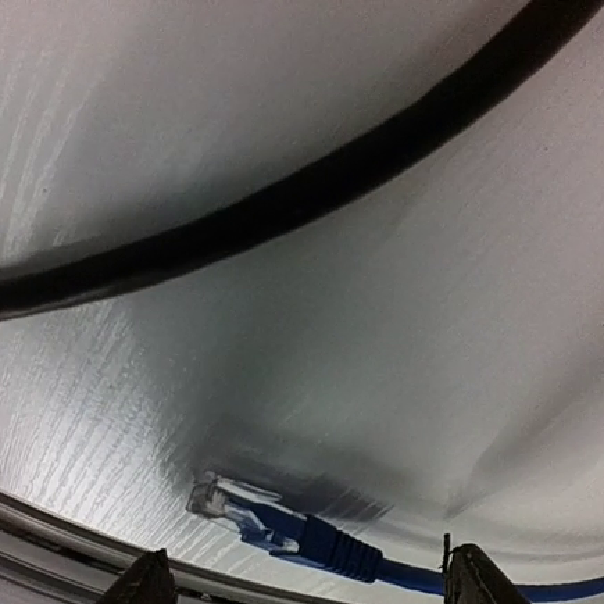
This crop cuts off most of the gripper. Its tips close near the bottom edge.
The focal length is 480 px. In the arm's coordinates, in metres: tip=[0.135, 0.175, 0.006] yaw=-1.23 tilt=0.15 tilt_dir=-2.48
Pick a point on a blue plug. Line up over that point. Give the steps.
Blue plug: at (271, 518)
Spot straight below the gripper: (305, 571)
Error right in the picture ≈ -0.006 m
Error up in the picture ≈ 0.015 m
Picture right, in the arm's axes = (cos(yaw), sin(yaw)) = (cos(-1.23), sin(-1.23)) = (0.334, -0.942)
Picture up, in the arm's axes = (-sin(yaw), cos(yaw)) = (0.942, 0.334)
Move = error right * picture right + error up * picture up = -0.006 * (0.334, -0.942) + 0.015 * (0.942, 0.334) = (0.012, 0.011) m
Target = tip + move = (0.135, 0.175) + (0.012, 0.011) = (0.147, 0.186) m
Distance to move = sqrt(0.012^2 + 0.011^2) = 0.016 m
Lined up before moving (within 0.02 m)? 0.016 < 0.02, so yes
